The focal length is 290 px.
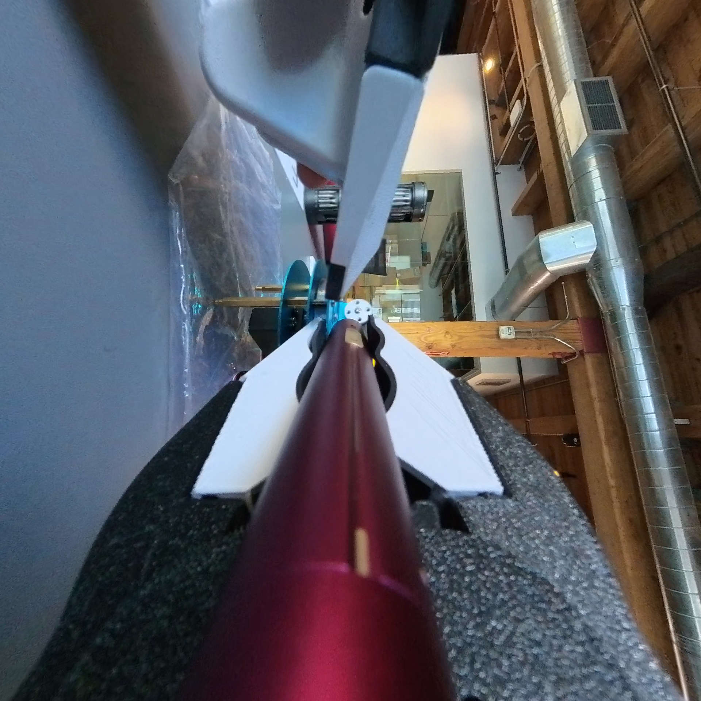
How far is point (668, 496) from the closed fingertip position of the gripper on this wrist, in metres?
2.939

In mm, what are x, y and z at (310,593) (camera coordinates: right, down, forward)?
(-5, 32, 38)

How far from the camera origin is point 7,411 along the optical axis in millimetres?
81

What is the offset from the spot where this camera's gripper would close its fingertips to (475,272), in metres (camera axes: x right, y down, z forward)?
(1.945, -1.202, 4.420)

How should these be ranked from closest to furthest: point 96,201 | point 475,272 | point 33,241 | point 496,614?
1. point 496,614
2. point 33,241
3. point 96,201
4. point 475,272

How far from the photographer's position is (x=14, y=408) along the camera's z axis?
8.2cm

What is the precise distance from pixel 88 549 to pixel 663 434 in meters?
3.016

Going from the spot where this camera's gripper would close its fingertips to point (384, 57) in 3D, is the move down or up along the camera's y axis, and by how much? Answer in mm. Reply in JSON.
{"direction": "up", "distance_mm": 49}

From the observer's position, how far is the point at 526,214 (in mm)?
4753

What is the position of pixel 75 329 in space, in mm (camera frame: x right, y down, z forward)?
(-93, -7, 99)

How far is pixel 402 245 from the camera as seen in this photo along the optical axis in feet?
16.080

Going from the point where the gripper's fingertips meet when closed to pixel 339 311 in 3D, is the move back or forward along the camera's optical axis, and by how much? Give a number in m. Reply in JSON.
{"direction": "forward", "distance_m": 0.049}

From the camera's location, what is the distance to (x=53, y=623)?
92 millimetres

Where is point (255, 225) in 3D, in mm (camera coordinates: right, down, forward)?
(-81, -106, 251)

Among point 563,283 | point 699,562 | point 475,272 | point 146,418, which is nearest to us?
point 146,418

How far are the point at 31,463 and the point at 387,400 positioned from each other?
0.106 meters

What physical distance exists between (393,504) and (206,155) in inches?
8.40

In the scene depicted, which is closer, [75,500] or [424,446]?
[424,446]

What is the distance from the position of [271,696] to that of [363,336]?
100 millimetres

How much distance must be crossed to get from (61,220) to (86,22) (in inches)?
2.89

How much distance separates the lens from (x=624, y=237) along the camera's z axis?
2.389 meters

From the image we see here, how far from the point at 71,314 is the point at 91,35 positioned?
0.329 feet

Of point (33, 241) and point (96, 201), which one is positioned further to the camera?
point (96, 201)

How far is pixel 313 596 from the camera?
0.125ft

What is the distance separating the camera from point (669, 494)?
1949mm

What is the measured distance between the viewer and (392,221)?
454 mm

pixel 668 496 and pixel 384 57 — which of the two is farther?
pixel 668 496
